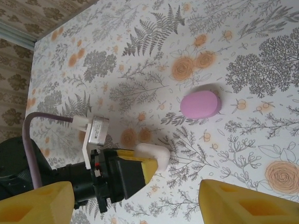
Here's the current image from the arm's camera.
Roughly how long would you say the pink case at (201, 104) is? 6.1 cm
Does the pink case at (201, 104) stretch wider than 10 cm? no
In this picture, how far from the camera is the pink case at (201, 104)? 30.5 cm
